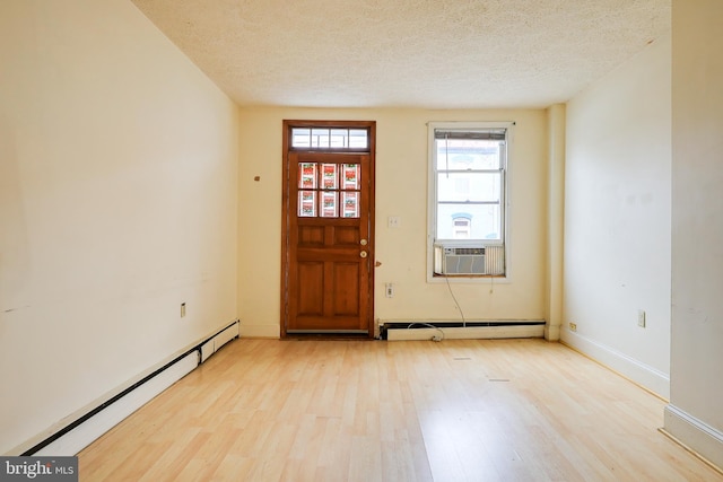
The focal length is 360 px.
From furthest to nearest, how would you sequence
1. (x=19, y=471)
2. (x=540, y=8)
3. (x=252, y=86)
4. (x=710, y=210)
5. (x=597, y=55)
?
(x=252, y=86), (x=597, y=55), (x=540, y=8), (x=710, y=210), (x=19, y=471)

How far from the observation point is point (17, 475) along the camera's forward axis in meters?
1.40

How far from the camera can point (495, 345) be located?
12.1ft

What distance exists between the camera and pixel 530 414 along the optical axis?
2.19 meters

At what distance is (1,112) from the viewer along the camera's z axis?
138cm

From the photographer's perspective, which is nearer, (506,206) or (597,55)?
(597,55)

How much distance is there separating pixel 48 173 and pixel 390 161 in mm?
3014

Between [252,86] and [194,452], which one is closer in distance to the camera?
[194,452]

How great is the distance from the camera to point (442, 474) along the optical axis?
1609 millimetres

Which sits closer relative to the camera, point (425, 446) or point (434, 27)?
point (425, 446)

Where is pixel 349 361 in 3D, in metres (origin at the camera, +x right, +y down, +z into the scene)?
(-0.11, 1.07, 3.17)

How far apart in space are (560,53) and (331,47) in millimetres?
1749

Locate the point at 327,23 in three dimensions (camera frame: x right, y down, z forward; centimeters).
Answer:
(-23, -142, 233)

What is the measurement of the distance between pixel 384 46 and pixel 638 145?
2.07m

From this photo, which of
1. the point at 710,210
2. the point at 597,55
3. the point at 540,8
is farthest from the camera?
the point at 597,55

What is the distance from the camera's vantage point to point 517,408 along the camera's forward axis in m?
2.29

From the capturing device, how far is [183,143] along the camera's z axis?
2768mm

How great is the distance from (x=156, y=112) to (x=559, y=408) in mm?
3288

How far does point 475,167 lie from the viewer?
4047 mm

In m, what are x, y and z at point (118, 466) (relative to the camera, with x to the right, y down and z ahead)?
(-1.12, 1.04, 1.65)

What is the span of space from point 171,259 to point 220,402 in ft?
3.49

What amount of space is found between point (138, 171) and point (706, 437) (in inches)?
133

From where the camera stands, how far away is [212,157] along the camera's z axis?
3311 millimetres
